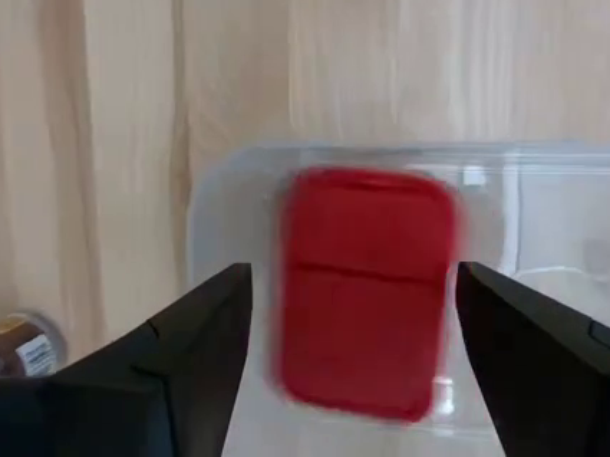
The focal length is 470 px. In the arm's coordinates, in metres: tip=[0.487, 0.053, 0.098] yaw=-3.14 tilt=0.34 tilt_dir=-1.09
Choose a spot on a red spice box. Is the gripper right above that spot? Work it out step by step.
Red spice box: pixel (368, 292)
Spot straight below the gripper: (357, 268)
Error right in the picture ~ 0.003 m
Error up in the picture ~ -0.006 m
Picture right, in the arm's axes = (cos(yaw), sin(yaw)) = (cos(-3.14), sin(-3.14)) = (-1.000, -0.002)
Picture up, in the arm's axes = (-sin(yaw), cos(yaw)) = (0.002, -1.000)
Move = error right * picture right + error up * picture up = 0.003 * (-1.000, -0.002) + (-0.006) * (0.002, -1.000) = (-0.003, 0.006) m
Goal = tip + move = (0.487, 0.053) + (-0.003, 0.006) = (0.484, 0.059) m
Length of the move = sqrt((-0.003)**2 + 0.006**2) = 0.007 m
Lined up (within 0.02 m)? 0.007 < 0.02, so yes
